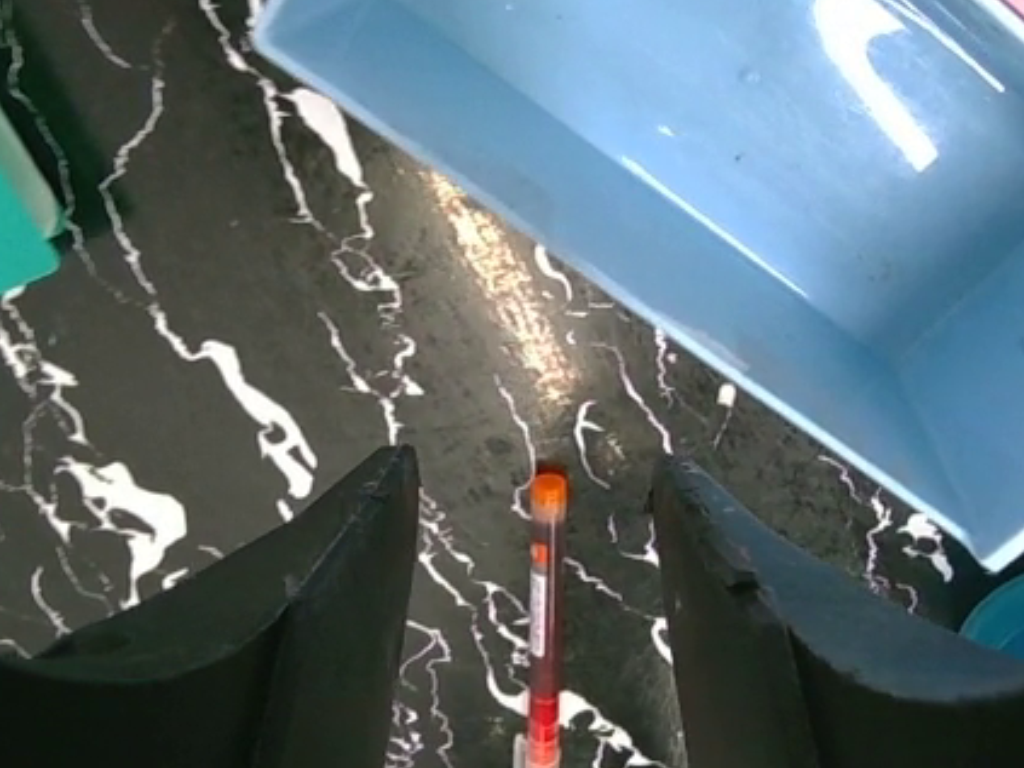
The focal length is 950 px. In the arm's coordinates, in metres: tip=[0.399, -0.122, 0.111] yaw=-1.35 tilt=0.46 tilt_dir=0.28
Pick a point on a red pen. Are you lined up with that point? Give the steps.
Red pen: at (536, 752)
Spot straight below the gripper: (550, 263)
Offset right in the image ≈ -0.001 m
Offset up in the image ≈ -0.161 m
Image right, in the arm's axes = (cos(yaw), sin(yaw)) = (cos(-1.35), sin(-1.35)) = (0.219, -0.976)
Image up, in the arm's axes = (-sin(yaw), cos(yaw)) = (0.976, 0.219)
Move = offset right × image right + offset up × image up = -0.001 × (0.219, -0.976) + (-0.161) × (0.976, 0.219) = (-0.157, -0.034) m
Goal = tip + move = (0.399, -0.122) + (-0.157, -0.034) = (0.242, -0.156) m
Distance to move = √((-0.157)² + (-0.034)²) = 0.161 m
Lined up (within 0.02 m)? 0.161 ≥ 0.02, so no
